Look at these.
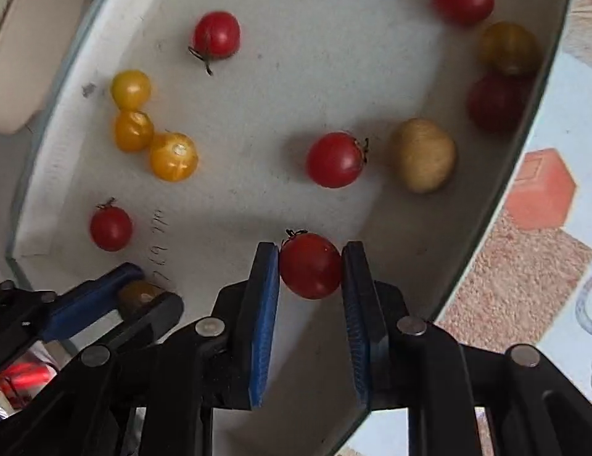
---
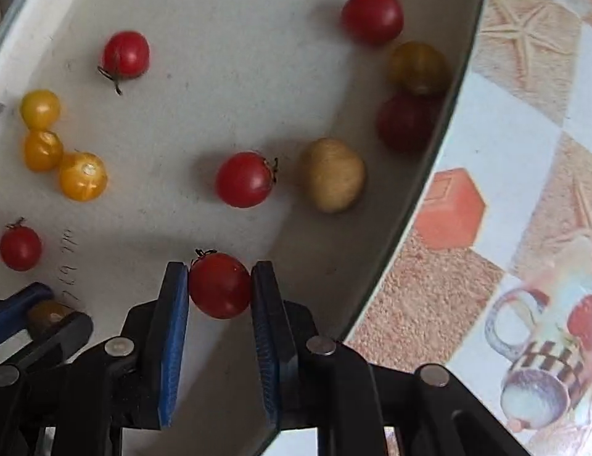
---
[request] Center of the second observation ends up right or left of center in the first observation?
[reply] Right.
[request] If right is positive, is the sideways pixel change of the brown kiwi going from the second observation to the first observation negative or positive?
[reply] Positive.
